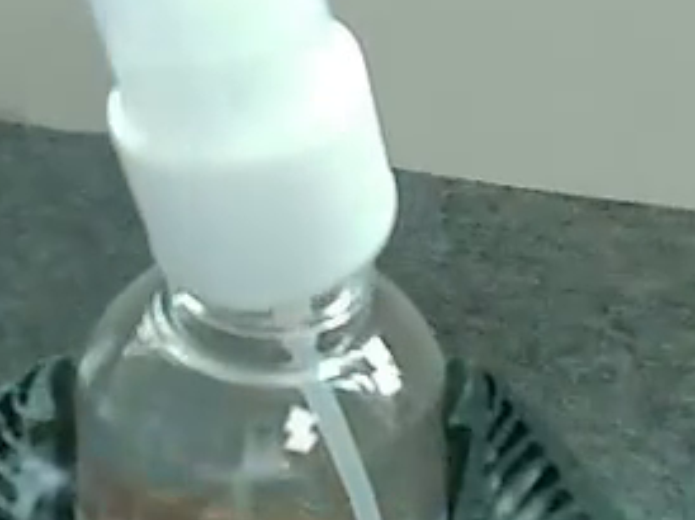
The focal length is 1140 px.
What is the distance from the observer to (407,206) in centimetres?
35.4

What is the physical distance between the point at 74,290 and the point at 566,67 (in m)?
0.16

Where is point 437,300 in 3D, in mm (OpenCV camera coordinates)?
(25, 11, 323)

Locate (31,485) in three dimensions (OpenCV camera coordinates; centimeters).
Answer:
(-2.9, 2.1, 10.6)

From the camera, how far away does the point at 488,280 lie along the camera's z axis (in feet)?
1.08

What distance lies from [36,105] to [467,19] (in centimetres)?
14.8

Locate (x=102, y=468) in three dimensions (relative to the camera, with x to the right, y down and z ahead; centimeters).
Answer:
(-2.5, 2.1, 11.6)

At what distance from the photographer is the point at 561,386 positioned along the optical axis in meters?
0.30

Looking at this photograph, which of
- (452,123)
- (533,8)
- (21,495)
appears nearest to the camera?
(21,495)

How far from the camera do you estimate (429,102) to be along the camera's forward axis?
0.35 metres

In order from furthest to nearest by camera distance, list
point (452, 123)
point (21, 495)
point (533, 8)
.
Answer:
point (452, 123)
point (533, 8)
point (21, 495)

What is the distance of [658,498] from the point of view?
0.28m

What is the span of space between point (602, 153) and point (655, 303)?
52 millimetres

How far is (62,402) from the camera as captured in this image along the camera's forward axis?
11.7 centimetres

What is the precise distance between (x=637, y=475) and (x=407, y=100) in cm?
13.2

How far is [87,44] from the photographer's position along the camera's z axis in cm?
35.7

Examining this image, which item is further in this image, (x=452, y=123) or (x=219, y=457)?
(x=452, y=123)

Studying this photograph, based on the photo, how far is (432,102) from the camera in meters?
0.35

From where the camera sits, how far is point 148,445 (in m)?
0.11

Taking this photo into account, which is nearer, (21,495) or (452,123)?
(21,495)
